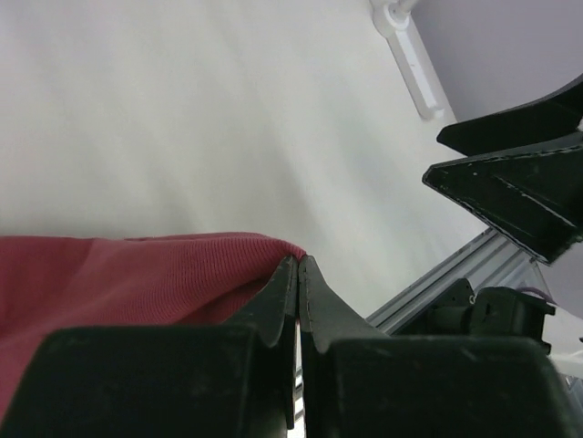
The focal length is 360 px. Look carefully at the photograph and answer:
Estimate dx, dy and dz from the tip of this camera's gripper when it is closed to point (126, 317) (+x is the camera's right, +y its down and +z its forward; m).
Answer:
(-0.094, 0.034, 0.045)

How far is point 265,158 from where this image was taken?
44.2cm

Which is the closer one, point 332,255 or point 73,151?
point 73,151

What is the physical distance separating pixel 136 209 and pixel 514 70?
0.633 meters

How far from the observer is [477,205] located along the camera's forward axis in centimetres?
20.3

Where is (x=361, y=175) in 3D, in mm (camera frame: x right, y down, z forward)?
(94, -63, 513)

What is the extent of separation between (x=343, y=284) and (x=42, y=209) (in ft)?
1.110

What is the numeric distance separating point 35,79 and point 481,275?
66.1 centimetres

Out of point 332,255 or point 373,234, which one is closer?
point 332,255

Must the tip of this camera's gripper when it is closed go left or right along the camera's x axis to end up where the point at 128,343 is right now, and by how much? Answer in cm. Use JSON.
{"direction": "left", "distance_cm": 1.7}

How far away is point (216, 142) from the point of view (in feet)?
1.356

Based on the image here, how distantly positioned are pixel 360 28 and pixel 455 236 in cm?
37.7

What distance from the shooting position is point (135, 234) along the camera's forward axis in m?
0.352

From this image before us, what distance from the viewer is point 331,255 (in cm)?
46.1

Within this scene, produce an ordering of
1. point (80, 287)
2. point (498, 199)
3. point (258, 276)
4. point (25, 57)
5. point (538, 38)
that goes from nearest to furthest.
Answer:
point (258, 276) → point (498, 199) → point (80, 287) → point (25, 57) → point (538, 38)

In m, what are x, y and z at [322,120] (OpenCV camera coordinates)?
(0.036, -0.138, 0.498)

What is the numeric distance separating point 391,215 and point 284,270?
42.9cm

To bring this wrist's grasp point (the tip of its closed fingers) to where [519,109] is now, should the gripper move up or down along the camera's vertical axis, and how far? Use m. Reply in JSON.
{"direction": "up", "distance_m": 0.099}

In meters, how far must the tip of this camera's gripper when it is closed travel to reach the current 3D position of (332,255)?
0.317

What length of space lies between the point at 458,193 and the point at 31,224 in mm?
346

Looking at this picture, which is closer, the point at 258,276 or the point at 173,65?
the point at 258,276

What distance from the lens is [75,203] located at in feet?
1.088

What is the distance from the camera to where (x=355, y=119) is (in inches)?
20.86

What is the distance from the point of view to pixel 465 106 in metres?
0.681

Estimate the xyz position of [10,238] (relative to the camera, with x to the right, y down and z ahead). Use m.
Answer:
(-0.226, 0.015, 0.278)

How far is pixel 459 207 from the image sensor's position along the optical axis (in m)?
0.610

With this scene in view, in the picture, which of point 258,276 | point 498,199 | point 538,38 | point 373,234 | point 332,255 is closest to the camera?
point 258,276
